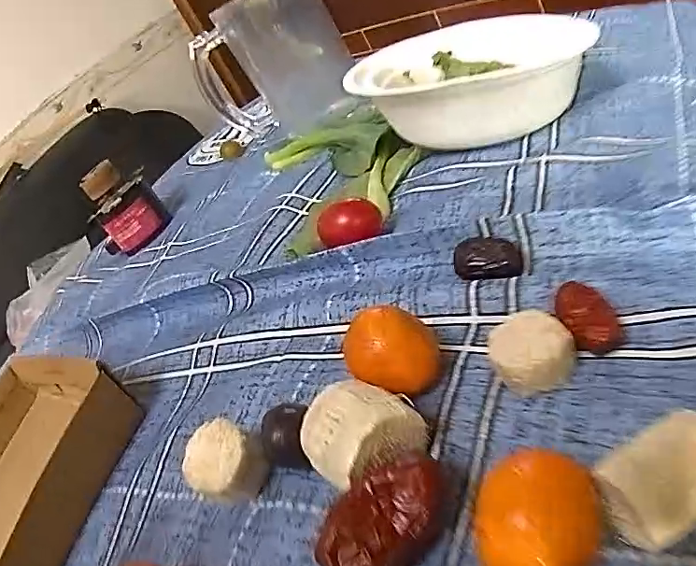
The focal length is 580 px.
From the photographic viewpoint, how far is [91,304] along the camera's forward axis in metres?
0.482

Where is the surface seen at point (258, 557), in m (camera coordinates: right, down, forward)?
(-0.035, 0.092, 0.182)

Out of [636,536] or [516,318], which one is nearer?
[636,536]

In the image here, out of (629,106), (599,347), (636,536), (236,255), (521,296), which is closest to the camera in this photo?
(636,536)

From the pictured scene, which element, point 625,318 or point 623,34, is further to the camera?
point 623,34

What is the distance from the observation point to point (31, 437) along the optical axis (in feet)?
1.212

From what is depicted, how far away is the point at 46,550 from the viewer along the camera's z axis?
23.6cm

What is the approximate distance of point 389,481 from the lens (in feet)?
0.494

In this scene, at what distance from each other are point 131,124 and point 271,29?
110.4 cm

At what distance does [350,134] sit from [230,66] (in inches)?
50.66

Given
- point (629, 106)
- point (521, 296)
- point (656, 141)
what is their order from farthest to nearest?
1. point (629, 106)
2. point (656, 141)
3. point (521, 296)

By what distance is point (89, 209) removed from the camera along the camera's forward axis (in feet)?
4.203

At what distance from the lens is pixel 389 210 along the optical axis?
0.314 metres

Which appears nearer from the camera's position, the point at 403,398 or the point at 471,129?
the point at 403,398

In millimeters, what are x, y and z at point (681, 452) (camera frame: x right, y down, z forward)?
(76, 37, 111)

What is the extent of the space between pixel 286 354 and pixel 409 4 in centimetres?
88.8

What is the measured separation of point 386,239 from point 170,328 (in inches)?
6.11

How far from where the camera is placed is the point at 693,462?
109 mm

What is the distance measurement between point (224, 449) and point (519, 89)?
0.738ft

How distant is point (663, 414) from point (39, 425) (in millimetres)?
402

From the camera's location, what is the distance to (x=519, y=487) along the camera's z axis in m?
0.117

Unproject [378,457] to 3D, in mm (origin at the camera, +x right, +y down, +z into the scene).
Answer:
(9, 51, 165)

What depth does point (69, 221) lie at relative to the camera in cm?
125.0
